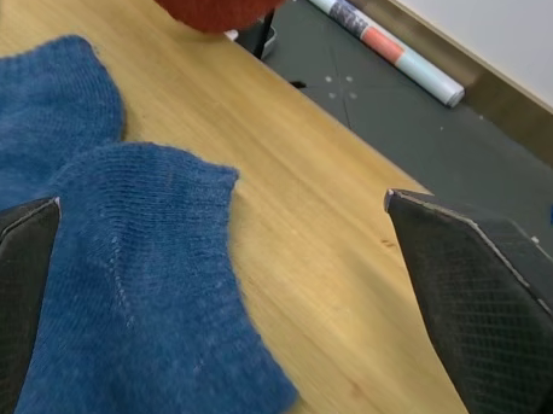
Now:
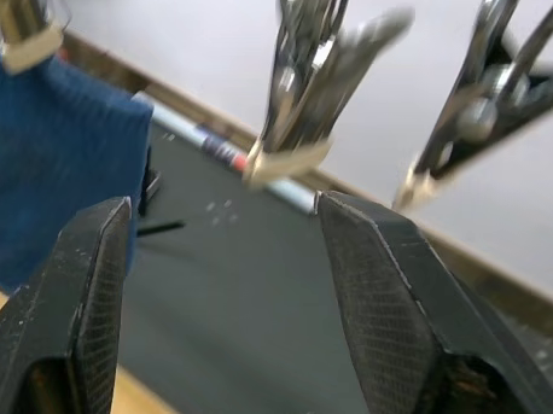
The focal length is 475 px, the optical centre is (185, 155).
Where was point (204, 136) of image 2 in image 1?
[333, 1]
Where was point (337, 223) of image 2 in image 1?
on the gripper
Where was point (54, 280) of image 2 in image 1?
on the gripper
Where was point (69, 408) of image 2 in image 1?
on the gripper
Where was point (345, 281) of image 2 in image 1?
on the gripper
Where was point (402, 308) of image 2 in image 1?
on the gripper
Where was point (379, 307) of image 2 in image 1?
on the gripper
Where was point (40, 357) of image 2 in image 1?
on the gripper
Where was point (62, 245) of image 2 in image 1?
on the gripper
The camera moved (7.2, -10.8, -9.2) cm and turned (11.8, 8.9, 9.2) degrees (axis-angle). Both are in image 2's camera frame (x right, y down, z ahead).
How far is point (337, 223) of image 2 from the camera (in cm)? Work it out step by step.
Match in image 1: it moves with the camera, so can't triangulate
Estimated depth ≈ 9.2 cm
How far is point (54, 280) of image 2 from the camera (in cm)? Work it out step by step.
Match in image 1: it moves with the camera, so can't triangulate
Estimated depth ≈ 6.9 cm
